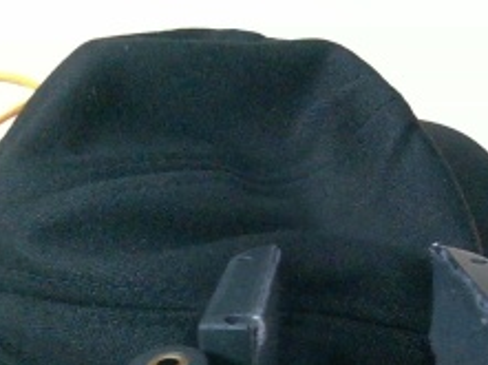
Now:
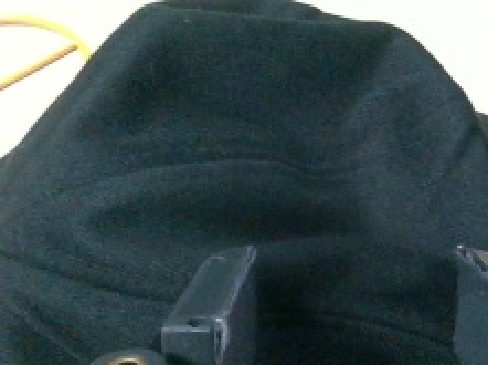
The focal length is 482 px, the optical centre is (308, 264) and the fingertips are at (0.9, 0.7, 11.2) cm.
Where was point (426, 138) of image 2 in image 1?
[367, 140]
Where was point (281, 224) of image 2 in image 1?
[228, 230]
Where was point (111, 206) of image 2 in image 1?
[53, 220]
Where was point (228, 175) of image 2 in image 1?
[172, 186]
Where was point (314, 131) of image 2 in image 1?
[261, 144]
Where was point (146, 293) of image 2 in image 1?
[90, 300]
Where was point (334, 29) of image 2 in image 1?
[272, 48]
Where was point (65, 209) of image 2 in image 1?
[7, 226]
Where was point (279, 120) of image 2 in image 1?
[224, 135]
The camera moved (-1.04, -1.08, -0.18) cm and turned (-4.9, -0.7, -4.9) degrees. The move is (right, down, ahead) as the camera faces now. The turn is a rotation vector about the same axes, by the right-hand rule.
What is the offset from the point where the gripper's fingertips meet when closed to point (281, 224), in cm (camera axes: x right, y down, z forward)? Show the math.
In image 1: (228, 230)
Lens distortion: small
Corrected for the turn = (228, 230) rotated by (4.9, 0.7, 4.9) degrees = (238, 182)
Shift in x = 238 - 281 = -43 px
Pixels from centre = 238 - 308 = -70 px
Depth = (focal length * move right - pixels from centre * move ahead) / shift = (482 * (-1.04) - (-70) * (-0.18)) / (-43) = (-501.28 - 12.6) / (-43) = -513.88 / (-43) = 12.0 cm
Right of the camera = (x - centre x) * depth / focal length = (281 - 308) * 12.0 / 482 = -0.7 cm
Down from the camera = (y - centre y) * depth / focal length = (224 - 264) * 12.0 / 482 = -1.0 cm
Offset = (right, down, depth) - fingertips = (-0.7, -1.0, 12.0) - (0.9, 0.7, 11.2) = (-1.6, -1.7, 0.8) cm
Is that point where the fingertips would close? maybe
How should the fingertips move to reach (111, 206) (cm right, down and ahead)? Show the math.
In image 1: (53, 220)
Lens distortion: small
Corrected for the turn = (53, 220) rotated by (4.9, 0.7, 4.9) degrees = (64, 157)
Shift in y = 157 - 206 = -49 px
Pixels from centre = 157 - 264 = -107 px
Depth = (focal length * move down - pixels from centre * move ahead) / shift = (482 * (-1.08) - (-107) * (-0.18)) / (-49) = (-520.56 - 19.26) / (-49) = -539.82 / (-49) = 11.0 cm
Right of the camera = (x - centre x) * depth / focal length = (111 - 308) * 11.0 / 482 = -4.5 cm
Down from the camera = (y - centre y) * depth / focal length = (206 - 264) * 11.0 / 482 = -1.3 cm
Offset = (right, down, depth) - fingertips = (-4.5, -1.3, 11.0) - (0.9, 0.7, 11.2) = (-5.4, -2.0, -0.2) cm
Is that point where the fingertips would close? no
